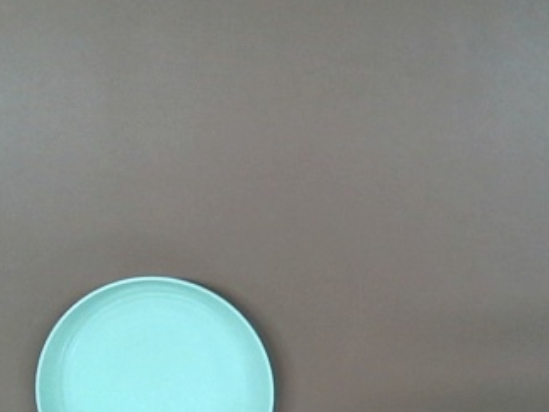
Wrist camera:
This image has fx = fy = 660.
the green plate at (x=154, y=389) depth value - 0.55 m.
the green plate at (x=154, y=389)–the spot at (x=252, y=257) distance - 0.14 m.
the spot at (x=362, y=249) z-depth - 0.55 m.
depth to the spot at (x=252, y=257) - 0.55 m.
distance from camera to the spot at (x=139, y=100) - 0.55 m.
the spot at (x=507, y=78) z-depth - 0.55 m.
